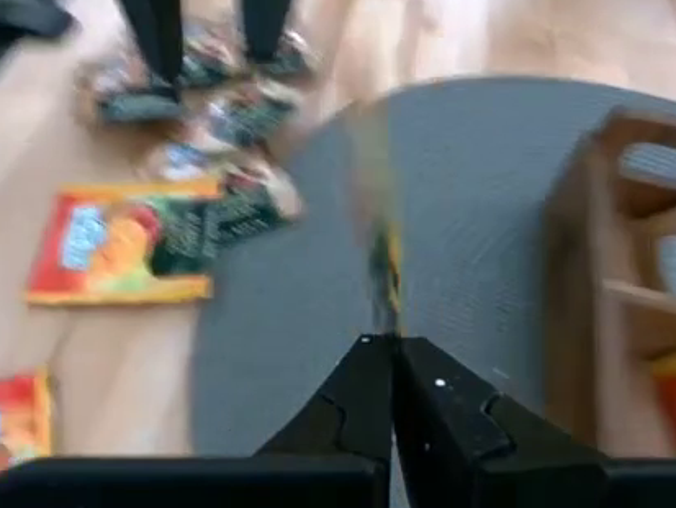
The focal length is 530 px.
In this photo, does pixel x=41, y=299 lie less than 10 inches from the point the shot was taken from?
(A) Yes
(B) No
A
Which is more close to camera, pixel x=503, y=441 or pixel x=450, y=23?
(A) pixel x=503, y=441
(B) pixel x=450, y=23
A
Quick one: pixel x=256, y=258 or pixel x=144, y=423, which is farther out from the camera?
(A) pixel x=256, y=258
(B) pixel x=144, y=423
A
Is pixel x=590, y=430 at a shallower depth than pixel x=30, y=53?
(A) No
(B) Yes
B
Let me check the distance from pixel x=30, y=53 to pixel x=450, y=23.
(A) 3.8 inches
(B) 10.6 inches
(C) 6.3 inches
B
